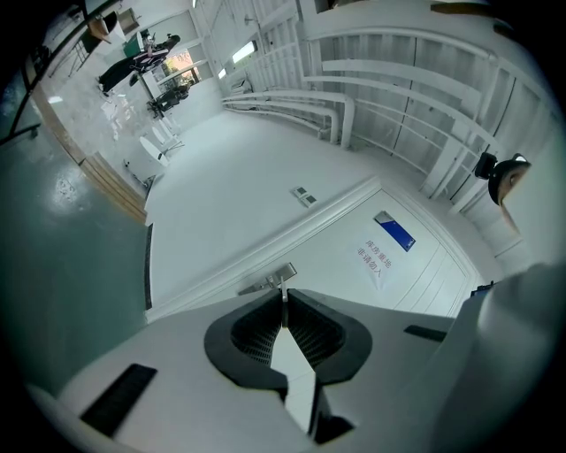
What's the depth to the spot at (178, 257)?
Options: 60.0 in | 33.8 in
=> 33.8 in
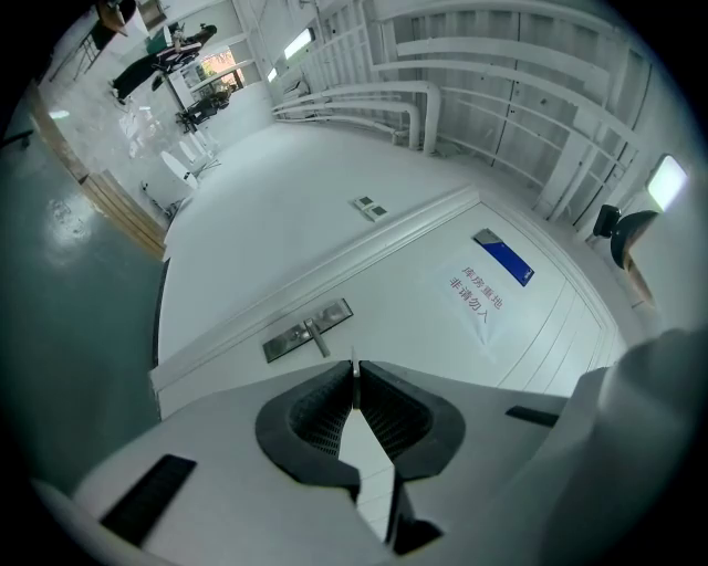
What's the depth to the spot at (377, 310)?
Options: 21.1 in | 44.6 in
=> 21.1 in
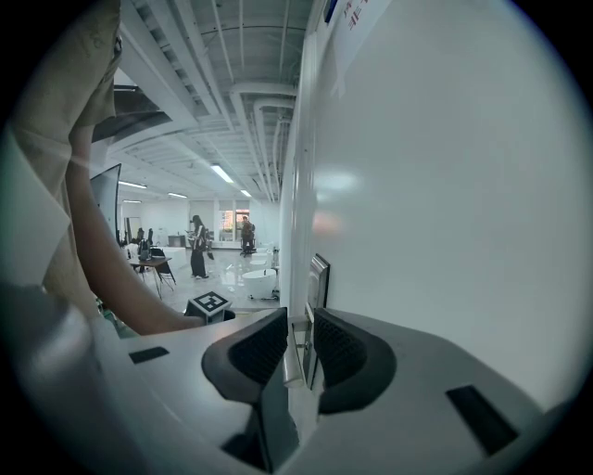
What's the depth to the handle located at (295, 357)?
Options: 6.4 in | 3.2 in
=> 6.4 in
